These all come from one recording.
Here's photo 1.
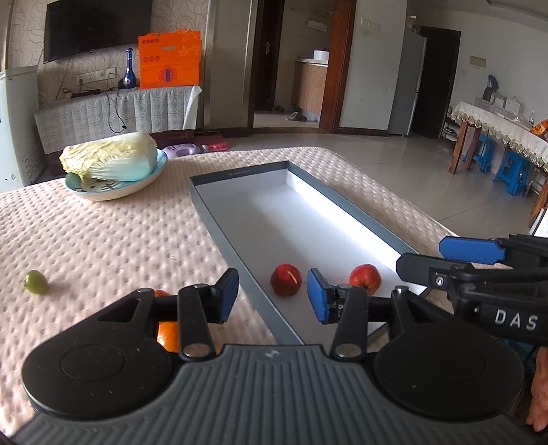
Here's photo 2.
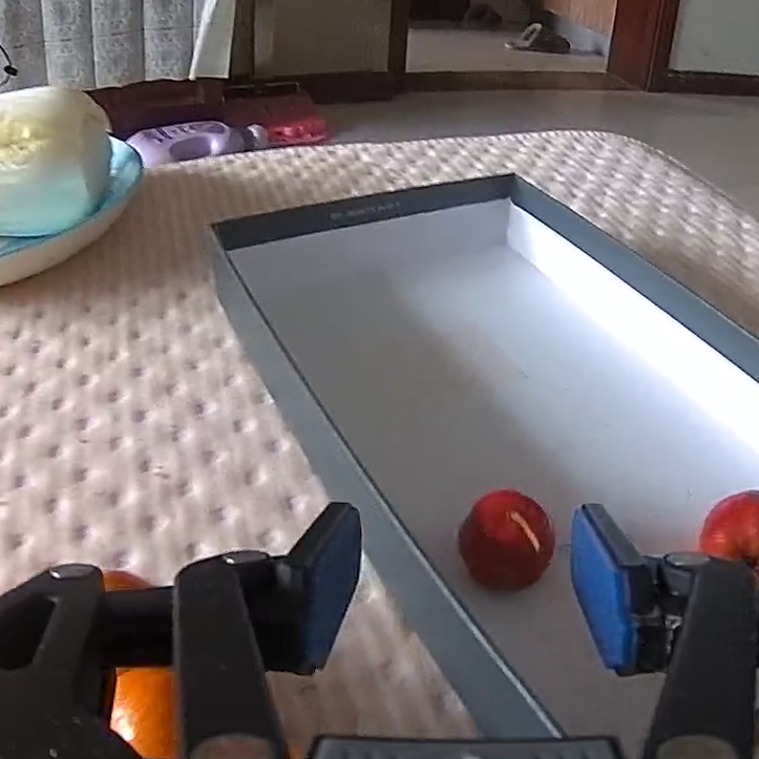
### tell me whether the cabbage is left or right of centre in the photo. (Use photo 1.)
Left.

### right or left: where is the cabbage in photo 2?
Left.

